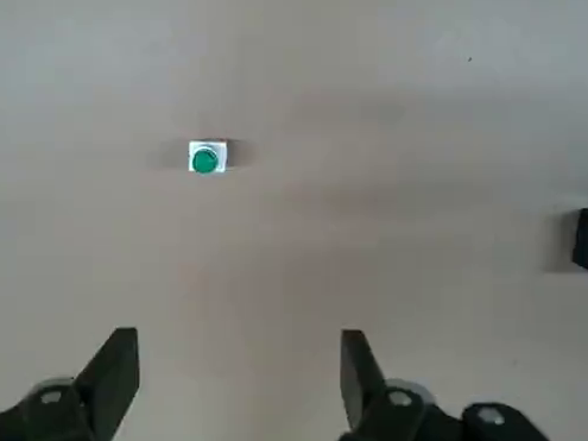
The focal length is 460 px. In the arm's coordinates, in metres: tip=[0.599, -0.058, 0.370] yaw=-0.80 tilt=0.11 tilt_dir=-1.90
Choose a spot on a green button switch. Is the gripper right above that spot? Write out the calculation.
Green button switch: at (204, 159)
Where the gripper would land: (248, 169)
Error right in the image ≈ -0.041 m
Error up in the image ≈ 0.020 m
Image right, in the arm's axes = (cos(yaw), sin(yaw)) = (cos(-0.80), sin(-0.80)) = (0.697, -0.717)
Image up, in the arm's axes = (-sin(yaw), cos(yaw)) = (0.717, 0.697)
Move = error right × image right + error up × image up = -0.041 × (0.697, -0.717) + 0.020 × (0.717, 0.697) = (-0.014, 0.043) m
Goal = tip + move = (0.599, -0.058) + (-0.014, 0.043) = (0.585, -0.015) m
Length of the move = √((-0.014)² + 0.043²) = 0.045 m
Lined up (within 0.02 m)? 0.045 ≥ 0.02, so no
